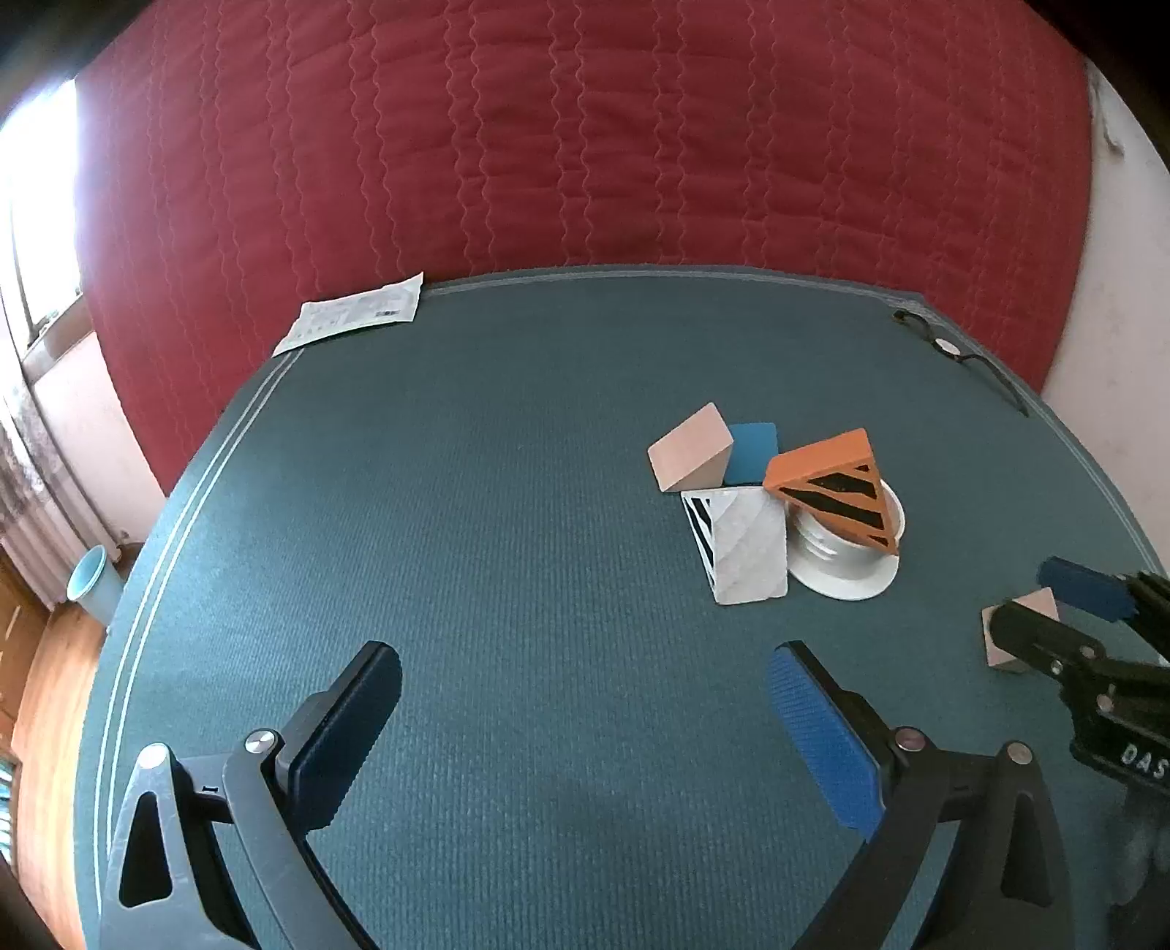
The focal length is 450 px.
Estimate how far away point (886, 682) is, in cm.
13.0
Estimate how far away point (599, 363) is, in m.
0.275
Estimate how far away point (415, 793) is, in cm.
11.2
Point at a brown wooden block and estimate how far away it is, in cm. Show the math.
Pixel: (688, 460)
Endpoints: (659, 485), (730, 433)
Size in the image = √((730 − 659)² + (485 − 433)²) = 88 px
Actual size ≈ 3.9 cm
Depth = focal length × actual size ÷ size in the image = 450 × 3.9 ÷ 88 = 19.9 cm
